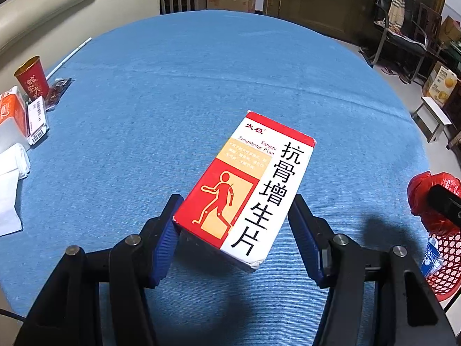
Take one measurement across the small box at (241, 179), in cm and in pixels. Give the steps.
Real size ≈ 4.5 cm
Edges: (213, 160), (288, 210)
Size in the image = √((288 - 213)² + (210 - 160)²) = 90 px
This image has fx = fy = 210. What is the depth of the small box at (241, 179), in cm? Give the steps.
Depth = focal length × real size / size in the image = 210 × 4.5 / 90 = 10.5 cm
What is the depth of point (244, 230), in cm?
8.9
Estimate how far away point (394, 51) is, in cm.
189.4
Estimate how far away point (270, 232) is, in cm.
8.9
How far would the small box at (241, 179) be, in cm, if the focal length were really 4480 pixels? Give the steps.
Depth = focal length × real size / size in the image = 4480 × 4.5 / 90 = 224.0 cm
